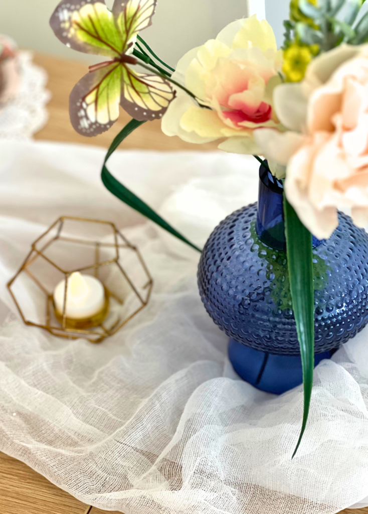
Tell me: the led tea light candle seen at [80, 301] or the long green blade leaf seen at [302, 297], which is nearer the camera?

The long green blade leaf.

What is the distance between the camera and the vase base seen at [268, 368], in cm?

47.0 cm.

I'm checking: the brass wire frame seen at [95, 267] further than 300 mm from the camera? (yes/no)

Yes.

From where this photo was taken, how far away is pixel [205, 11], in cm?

40.6 cm.

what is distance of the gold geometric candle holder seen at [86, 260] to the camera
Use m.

0.570 m.

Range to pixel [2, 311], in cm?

52.1 cm.

